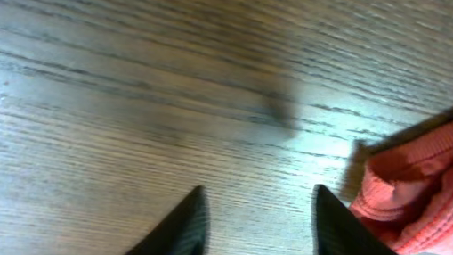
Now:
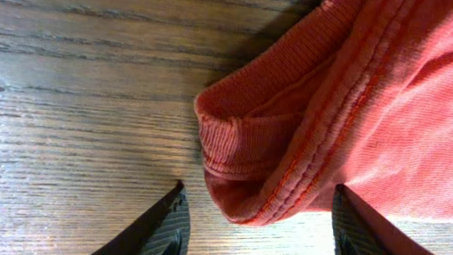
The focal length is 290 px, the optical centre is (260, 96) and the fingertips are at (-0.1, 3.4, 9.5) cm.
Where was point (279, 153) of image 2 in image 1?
[417, 206]
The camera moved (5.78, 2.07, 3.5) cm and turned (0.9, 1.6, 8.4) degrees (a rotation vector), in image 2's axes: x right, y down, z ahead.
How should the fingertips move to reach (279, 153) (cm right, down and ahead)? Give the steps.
Same point in image 1: (417, 206)
Lens distortion: small
With the camera's turn undone = (417, 206) rotated by (-0.9, -1.6, -8.4) degrees = (422, 186)
Shift in x = 422 - 279 = 143 px
Pixels from centre = 422 - 260 = 162 px
Depth = (focal length * move right - pixels from centre * move ahead) / shift = (290 * 5.78 - 162 * 3.5) / 143 = (1676.2 - 567) / 143 = 1109.2 / 143 = 7.8 cm
Right of the camera = (x - centre x) * depth / focal length = (279 - 260) * 7.8 / 290 = 0.5 cm
Down from the camera = (y - centre y) * depth / focal length = (153 - 96) * 7.8 / 290 = 1.5 cm
Offset = (right, down, depth) - fingertips = (0.5, 1.5, 7.8) - (-0.1, 3.4, 9.5) = (0.6, -1.9, -1.7) cm
Would the fingertips close on that exact spot? no
